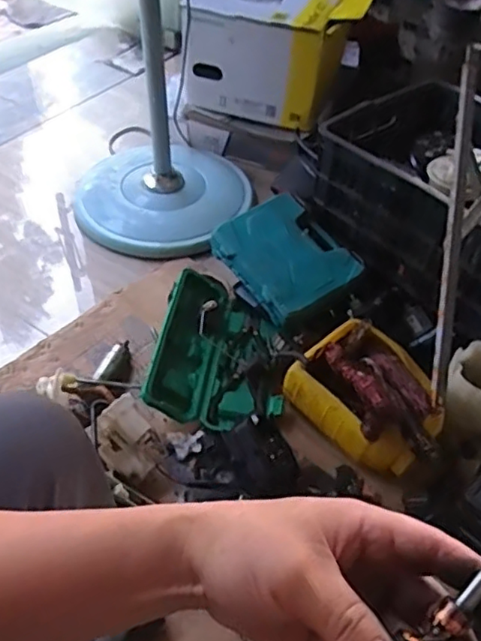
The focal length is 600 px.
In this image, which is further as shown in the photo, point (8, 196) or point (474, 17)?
point (8, 196)

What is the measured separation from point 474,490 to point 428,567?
0.456 m

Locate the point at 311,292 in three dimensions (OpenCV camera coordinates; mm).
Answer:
(125, -50, 1047)

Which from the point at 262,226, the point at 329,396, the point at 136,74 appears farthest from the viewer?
the point at 136,74

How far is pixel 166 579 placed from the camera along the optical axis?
29.9 centimetres

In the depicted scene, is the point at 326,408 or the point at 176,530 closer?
the point at 176,530

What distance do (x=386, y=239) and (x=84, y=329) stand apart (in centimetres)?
56.7

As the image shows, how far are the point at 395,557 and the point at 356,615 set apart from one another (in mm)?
36

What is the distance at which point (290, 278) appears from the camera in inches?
42.03

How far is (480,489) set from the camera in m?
0.691

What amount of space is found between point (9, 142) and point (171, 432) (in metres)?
0.971

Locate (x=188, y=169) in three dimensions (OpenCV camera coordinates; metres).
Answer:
(-0.119, -0.348, 1.370)

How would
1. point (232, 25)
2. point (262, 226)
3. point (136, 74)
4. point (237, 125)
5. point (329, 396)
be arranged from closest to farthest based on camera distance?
point (329, 396), point (262, 226), point (232, 25), point (237, 125), point (136, 74)

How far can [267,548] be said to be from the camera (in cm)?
27.3

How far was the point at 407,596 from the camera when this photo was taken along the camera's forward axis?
0.942ft

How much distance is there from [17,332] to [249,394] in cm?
46.5

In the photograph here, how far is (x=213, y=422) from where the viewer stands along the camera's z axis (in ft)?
3.060

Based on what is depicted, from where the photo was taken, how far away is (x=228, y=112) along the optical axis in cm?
136.9

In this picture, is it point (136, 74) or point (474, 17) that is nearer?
point (474, 17)

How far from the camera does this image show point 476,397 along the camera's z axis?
89.1cm

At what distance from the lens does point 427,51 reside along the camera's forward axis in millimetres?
1306

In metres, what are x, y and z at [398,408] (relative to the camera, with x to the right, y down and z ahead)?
(0.220, 0.123, 0.837)

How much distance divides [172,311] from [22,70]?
116.7cm
